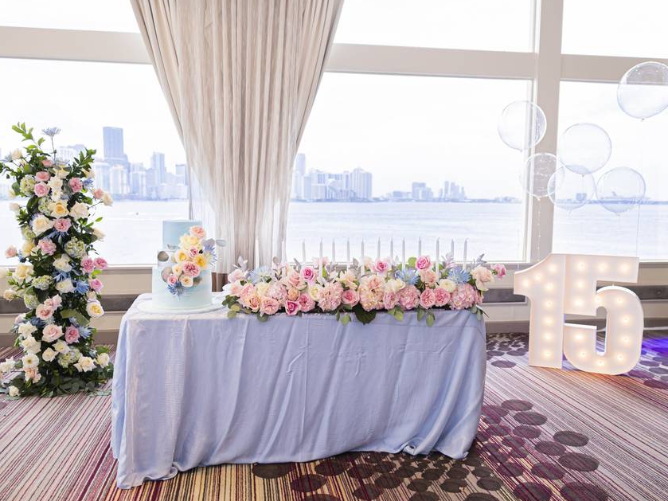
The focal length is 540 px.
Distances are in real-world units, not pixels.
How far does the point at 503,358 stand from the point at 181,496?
3003 mm

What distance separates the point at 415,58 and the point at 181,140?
2261mm

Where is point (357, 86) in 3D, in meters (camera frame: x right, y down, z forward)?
(0.23, -1.58, 5.24)

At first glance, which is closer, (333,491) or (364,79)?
(333,491)

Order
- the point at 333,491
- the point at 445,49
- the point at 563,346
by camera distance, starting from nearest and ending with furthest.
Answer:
the point at 333,491
the point at 563,346
the point at 445,49

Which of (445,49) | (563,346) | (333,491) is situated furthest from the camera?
(445,49)

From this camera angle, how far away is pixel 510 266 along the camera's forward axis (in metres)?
5.36

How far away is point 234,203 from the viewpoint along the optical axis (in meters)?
4.66

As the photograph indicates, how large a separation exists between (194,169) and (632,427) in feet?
12.1

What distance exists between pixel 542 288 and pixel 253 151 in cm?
258

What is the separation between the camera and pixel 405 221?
5.65m

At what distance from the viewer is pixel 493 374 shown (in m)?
4.14

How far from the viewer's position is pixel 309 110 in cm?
475

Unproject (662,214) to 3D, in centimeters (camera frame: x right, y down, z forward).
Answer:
(352, -38, 590)

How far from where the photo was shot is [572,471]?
2.69 meters

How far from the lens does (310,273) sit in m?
2.71

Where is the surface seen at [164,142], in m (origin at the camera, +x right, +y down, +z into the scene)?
(-1.58, -1.01, 5.04)

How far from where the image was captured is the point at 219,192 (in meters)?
4.63

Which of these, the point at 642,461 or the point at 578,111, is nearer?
the point at 642,461

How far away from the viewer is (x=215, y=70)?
4.50 m

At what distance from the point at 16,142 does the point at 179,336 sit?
3.38 m

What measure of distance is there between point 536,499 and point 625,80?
359cm

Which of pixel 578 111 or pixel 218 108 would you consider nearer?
pixel 218 108
